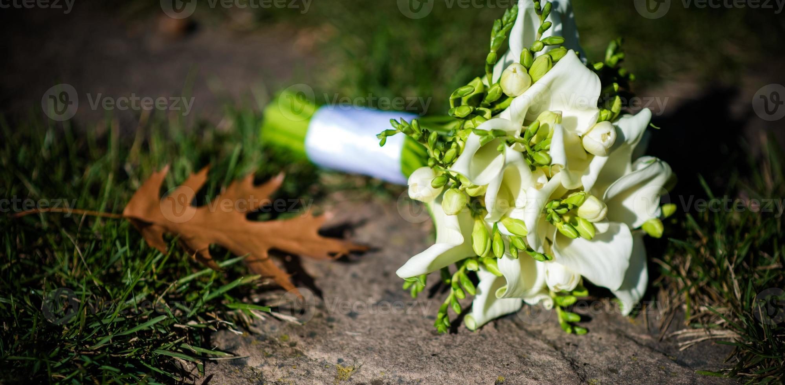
Depth-wise, the white ribbon wrap or the white calla lily near <560, 96>: which comes first?
Answer: The white calla lily.
How far is the dry brown oak leaf near <228, 224> to the white ribbon wrap near <356, 141>?
Answer: 12.2 centimeters.
